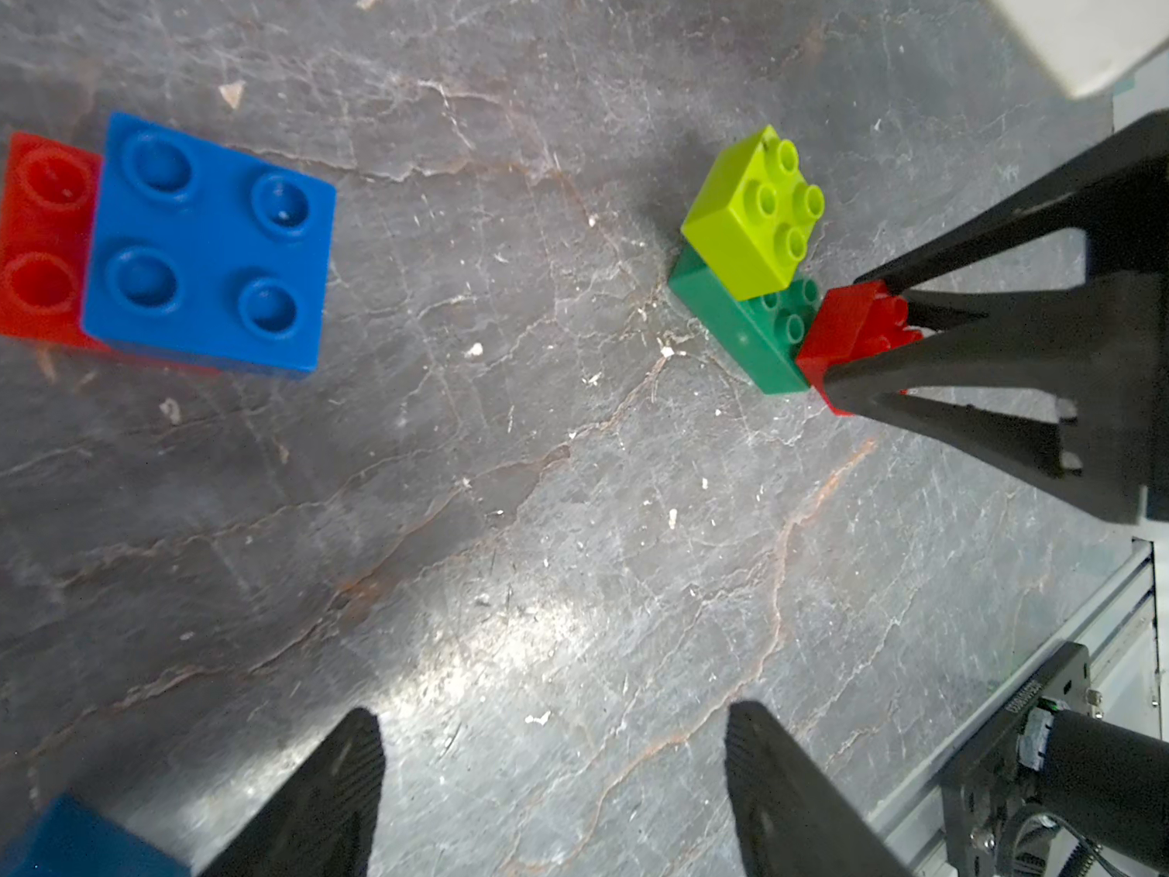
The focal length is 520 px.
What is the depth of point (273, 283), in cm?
8.3
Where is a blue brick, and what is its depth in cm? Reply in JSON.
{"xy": [208, 243], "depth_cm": 8.2}
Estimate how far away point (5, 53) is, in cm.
9.8
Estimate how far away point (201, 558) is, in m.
0.113
